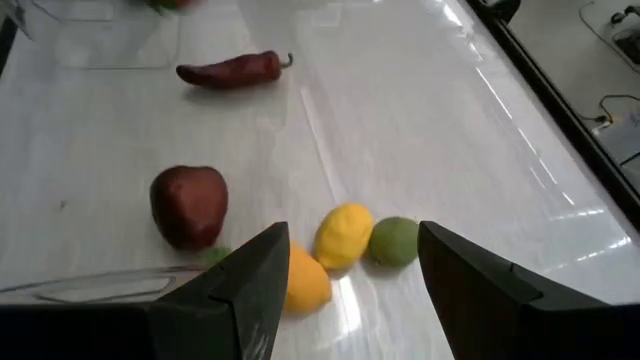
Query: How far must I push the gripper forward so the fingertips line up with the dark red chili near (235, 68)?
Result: 33.3 cm.
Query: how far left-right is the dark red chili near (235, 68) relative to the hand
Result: Left: 12.5 cm.
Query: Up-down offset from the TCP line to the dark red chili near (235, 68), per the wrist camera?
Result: Up: 4.6 cm.
